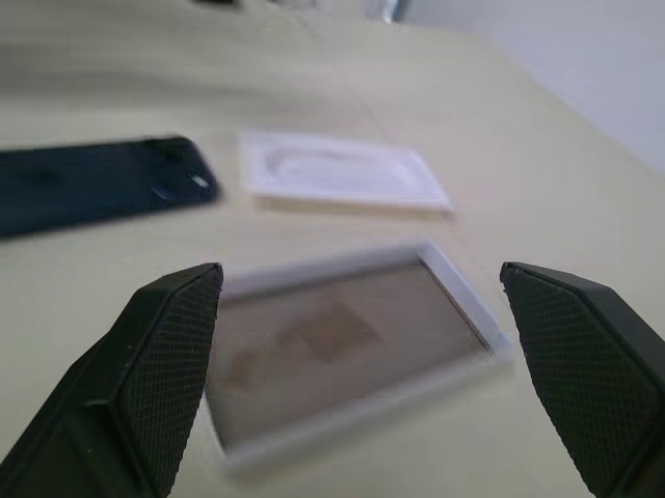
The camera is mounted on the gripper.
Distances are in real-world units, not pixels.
What's the spatial distance between point [614, 455] and point [356, 264]? Roughly is fine. Approx. 19 centimeters.
Depth to point [268, 375], please. Roughly is fine. Approx. 19 centimeters.
Is the gap between the camera and point [608, 381] smaller than 3 centimeters? Yes or no? No.
Taking 3 centimeters as the threshold, is point [614, 455] beyond it from the camera? Yes or no? Yes.
which of point [425, 313] and point [370, 205] does the camera see from farther away Point [370, 205].
